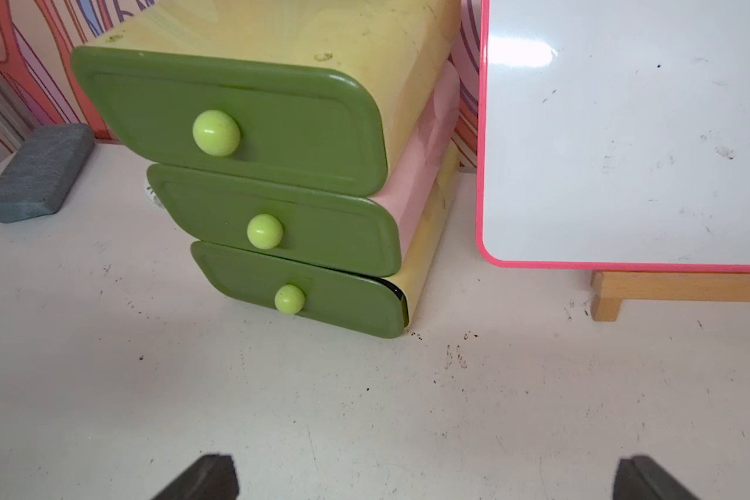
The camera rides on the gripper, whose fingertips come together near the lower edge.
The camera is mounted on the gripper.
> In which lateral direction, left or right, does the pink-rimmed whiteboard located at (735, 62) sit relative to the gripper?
Right!
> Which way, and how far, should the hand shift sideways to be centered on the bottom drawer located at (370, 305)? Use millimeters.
Around 52 millimeters left.
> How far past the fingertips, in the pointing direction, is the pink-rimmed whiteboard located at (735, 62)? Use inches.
The pink-rimmed whiteboard located at (735, 62) is 9.8 inches ahead.
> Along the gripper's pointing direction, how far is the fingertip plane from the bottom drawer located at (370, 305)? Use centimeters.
The bottom drawer located at (370, 305): 21.0 centimeters.
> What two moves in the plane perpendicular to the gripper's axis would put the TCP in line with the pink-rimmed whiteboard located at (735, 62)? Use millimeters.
To line the gripper up with the pink-rimmed whiteboard located at (735, 62) in its own frame, it should move 215 millimeters right and 76 millimeters up.
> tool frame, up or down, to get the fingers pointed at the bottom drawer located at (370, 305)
To aim directly at the bottom drawer located at (370, 305), the end effector must shift, in its own frame, down.
